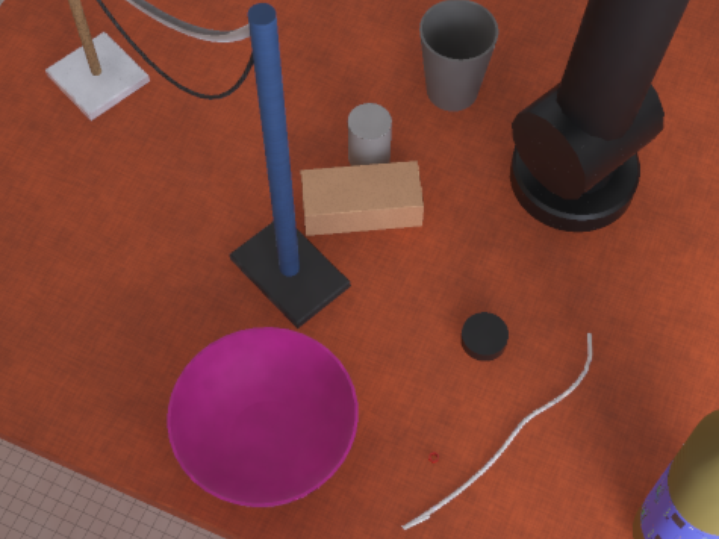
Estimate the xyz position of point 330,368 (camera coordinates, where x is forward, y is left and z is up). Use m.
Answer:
(1.218, 0.029, -0.099)

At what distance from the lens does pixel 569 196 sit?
127.9 centimetres

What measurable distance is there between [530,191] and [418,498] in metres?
0.359

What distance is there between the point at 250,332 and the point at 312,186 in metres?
0.191

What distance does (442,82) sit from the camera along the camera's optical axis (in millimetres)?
1365

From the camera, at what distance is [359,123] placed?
132.6cm

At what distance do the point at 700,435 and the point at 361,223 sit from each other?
1.578 ft

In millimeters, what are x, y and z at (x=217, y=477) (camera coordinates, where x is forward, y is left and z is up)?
(1194, 138, -202)

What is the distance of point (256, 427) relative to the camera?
123.7 cm

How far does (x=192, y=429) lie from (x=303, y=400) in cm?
11.5

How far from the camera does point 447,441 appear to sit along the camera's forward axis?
4.047ft

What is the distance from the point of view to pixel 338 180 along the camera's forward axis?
1325 millimetres

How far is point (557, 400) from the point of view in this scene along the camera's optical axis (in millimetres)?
1249

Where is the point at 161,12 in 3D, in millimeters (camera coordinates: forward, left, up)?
(1118, 181, 234)

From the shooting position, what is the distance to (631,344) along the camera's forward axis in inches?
50.51

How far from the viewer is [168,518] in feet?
6.031
